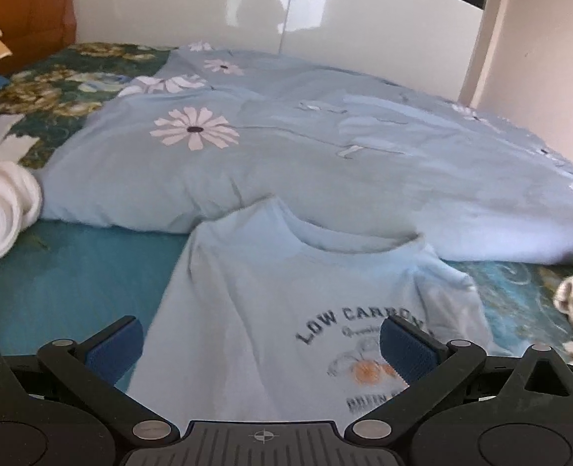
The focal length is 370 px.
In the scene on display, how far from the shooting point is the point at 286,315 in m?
0.33

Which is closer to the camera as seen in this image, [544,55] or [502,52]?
[544,55]

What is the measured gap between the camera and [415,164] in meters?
0.58

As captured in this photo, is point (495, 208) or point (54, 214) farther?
point (495, 208)

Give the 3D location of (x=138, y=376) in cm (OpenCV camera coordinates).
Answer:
(-10.9, 10.7, 24.6)

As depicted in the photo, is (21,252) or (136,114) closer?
(21,252)

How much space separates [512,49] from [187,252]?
356.1 cm

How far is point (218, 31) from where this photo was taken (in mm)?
1538

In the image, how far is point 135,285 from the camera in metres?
0.33

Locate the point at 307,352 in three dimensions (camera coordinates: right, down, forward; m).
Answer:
(0.019, 0.100, 0.303)

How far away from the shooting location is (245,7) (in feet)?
4.91

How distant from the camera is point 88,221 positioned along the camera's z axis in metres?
0.38

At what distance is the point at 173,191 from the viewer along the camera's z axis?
390 millimetres

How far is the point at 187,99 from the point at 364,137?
0.32 metres

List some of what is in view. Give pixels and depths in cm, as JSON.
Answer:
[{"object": "teal sheet", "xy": [79, 273], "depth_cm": 32.3}, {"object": "light-blue T-shirt", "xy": [268, 293], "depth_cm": 34.8}, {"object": "pale-blue daisy quilt", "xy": [317, 154], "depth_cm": 51.3}]

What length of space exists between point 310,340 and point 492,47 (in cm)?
377.2

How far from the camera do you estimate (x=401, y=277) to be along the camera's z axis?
38.7 cm

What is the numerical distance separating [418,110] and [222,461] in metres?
1.05
